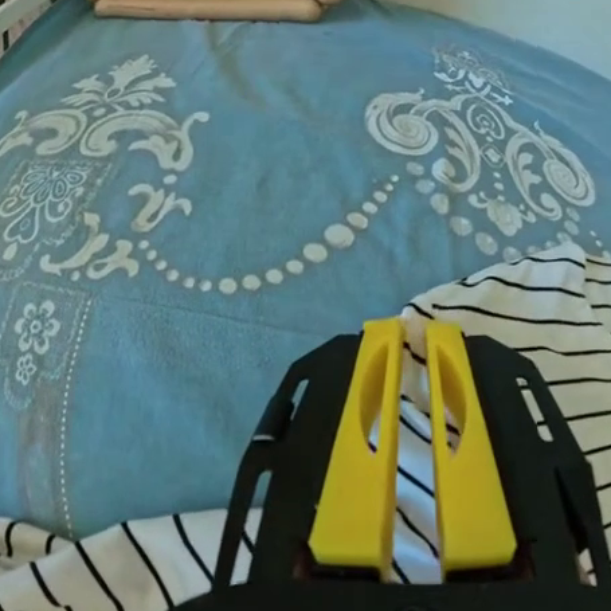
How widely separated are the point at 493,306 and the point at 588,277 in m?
0.117

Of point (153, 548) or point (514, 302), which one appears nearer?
point (153, 548)

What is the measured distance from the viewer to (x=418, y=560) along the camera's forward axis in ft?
0.506

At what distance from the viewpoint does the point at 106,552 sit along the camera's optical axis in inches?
6.18

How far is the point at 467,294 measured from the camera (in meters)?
0.242

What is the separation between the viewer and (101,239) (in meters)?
0.277

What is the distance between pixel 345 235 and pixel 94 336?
189 mm

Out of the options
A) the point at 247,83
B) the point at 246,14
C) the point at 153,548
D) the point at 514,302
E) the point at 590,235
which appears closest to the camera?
the point at 153,548

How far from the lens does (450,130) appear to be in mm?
346

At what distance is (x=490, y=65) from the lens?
429 mm

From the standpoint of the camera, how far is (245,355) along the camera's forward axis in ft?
0.771

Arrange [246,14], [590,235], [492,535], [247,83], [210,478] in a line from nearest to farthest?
[492,535] → [210,478] → [590,235] → [247,83] → [246,14]

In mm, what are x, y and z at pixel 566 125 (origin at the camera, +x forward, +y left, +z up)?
(376, -314, 243)

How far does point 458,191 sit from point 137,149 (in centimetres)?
29.0

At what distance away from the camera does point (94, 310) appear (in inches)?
9.82

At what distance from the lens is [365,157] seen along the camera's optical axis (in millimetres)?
320

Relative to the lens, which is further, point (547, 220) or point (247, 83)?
point (247, 83)

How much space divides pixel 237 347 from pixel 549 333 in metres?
0.219

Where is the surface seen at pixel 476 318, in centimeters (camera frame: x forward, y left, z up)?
(23.4, -11.2, -0.8)

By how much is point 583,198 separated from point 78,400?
0.477 meters

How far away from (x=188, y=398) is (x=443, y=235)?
0.218 m

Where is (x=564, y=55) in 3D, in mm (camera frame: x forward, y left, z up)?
(487, -423, 470)

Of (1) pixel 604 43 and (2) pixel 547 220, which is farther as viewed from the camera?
(1) pixel 604 43
